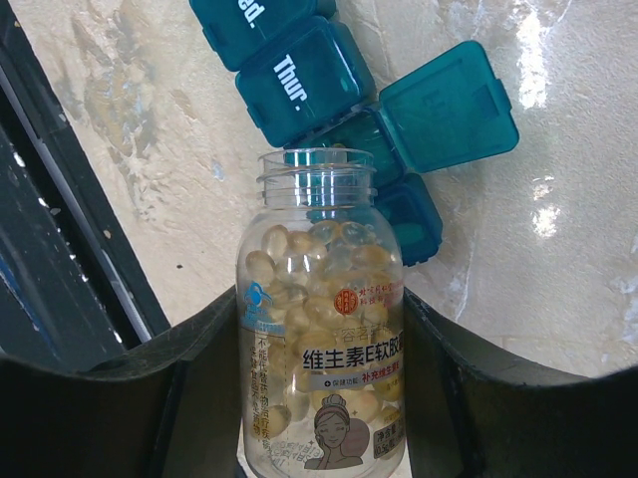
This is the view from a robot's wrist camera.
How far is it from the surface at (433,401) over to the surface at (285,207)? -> Roughly 6.2 cm
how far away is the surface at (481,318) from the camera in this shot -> Roughly 16.7 cm
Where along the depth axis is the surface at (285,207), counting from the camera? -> Roughly 10.9 cm
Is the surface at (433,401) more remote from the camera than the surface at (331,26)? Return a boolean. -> False
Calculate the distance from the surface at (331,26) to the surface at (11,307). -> Roughly 27.3 cm
